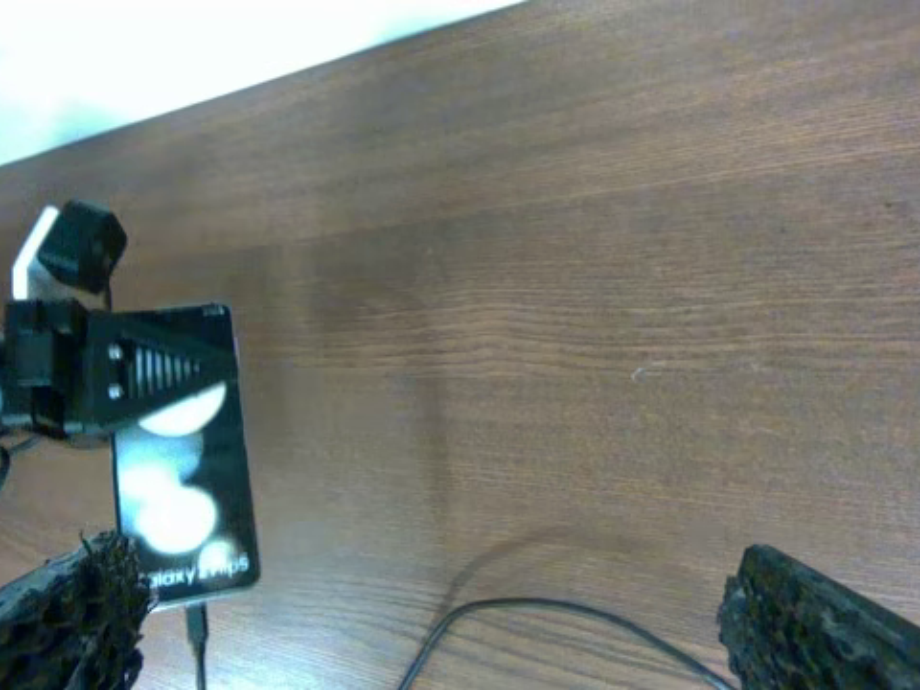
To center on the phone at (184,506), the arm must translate left.
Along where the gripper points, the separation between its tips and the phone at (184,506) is 194 mm.
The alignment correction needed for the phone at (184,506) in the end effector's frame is 139 mm to the left and 148 mm down.
